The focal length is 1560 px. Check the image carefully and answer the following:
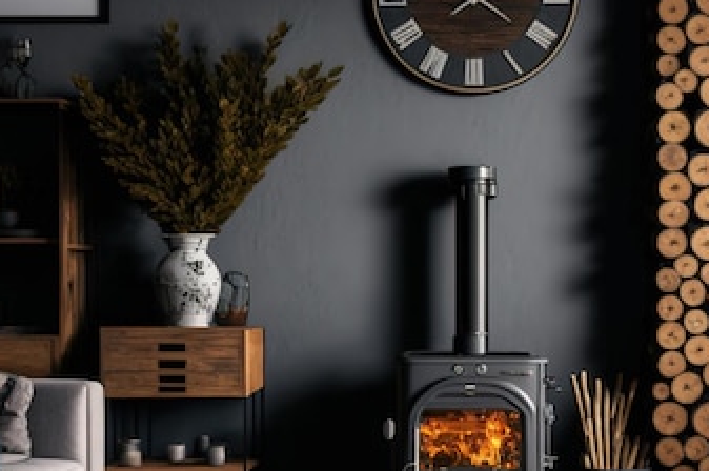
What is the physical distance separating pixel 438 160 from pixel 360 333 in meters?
0.74

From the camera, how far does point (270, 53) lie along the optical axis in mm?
5955

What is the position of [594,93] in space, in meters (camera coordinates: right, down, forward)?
(0.95, -0.56, 6.13)

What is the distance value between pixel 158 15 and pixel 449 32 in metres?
1.14

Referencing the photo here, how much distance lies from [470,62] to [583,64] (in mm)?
450

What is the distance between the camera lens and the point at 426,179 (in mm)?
6147

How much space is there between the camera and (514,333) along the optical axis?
20.1 ft

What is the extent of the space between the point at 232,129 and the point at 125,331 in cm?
83

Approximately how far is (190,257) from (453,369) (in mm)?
1062

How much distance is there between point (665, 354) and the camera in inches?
228

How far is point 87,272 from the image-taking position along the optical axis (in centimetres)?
620

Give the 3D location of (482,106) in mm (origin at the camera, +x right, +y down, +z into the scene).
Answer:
(506, -511, 6159)

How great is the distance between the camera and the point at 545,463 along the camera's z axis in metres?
5.59

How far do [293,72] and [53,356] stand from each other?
1.43m

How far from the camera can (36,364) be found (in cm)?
578

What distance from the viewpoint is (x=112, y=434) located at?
20.1 ft

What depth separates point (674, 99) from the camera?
5824mm

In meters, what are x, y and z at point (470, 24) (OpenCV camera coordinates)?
(0.45, -0.83, 6.14)
